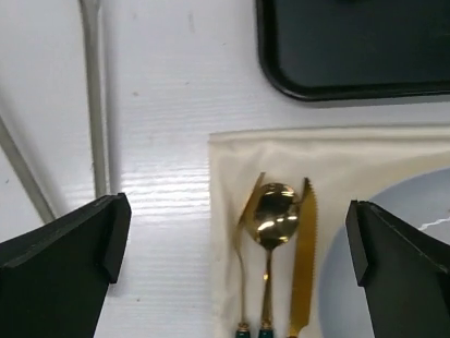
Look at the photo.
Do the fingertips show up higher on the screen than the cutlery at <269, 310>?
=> Yes
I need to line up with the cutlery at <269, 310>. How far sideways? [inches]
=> Right by 0.7 in
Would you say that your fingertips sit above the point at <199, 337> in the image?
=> Yes
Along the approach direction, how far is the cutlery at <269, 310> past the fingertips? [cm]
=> ~2.8 cm
